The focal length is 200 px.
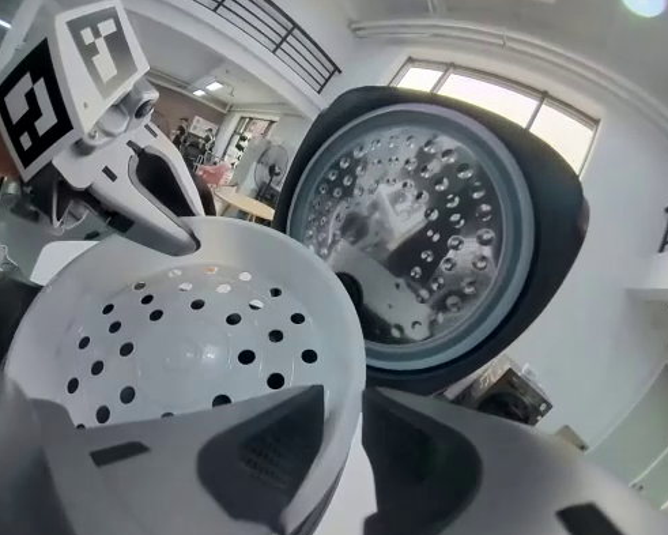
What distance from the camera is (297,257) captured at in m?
0.158

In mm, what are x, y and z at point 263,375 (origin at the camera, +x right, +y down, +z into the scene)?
(-48, 71, 123)

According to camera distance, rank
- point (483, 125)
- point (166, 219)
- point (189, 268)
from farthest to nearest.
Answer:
point (189, 268)
point (166, 219)
point (483, 125)

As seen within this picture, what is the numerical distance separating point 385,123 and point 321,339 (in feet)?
0.629

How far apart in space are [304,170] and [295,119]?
204.71 inches

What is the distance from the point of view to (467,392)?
1.592 meters

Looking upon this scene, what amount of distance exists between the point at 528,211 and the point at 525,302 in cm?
5.9

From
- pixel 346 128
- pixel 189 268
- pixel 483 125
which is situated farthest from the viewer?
pixel 346 128

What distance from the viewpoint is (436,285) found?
0.146m

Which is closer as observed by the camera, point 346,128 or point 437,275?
point 437,275

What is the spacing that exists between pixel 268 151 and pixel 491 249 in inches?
187.78

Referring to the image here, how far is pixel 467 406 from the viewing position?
1.354 meters

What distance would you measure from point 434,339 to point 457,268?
57mm

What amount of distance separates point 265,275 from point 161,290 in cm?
9.6

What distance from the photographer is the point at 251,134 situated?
5489 mm

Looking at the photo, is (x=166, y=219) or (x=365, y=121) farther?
(x=365, y=121)

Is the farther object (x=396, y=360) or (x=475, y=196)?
(x=396, y=360)

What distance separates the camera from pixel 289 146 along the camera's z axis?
164.59 inches

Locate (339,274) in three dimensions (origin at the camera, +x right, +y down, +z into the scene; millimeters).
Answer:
(5, 7, 202)

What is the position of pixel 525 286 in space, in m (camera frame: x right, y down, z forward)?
(0.122, 0.009, 0.100)

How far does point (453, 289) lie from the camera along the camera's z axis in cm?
13.7

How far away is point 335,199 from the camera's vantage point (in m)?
0.207

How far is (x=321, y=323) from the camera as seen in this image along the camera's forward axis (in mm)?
139
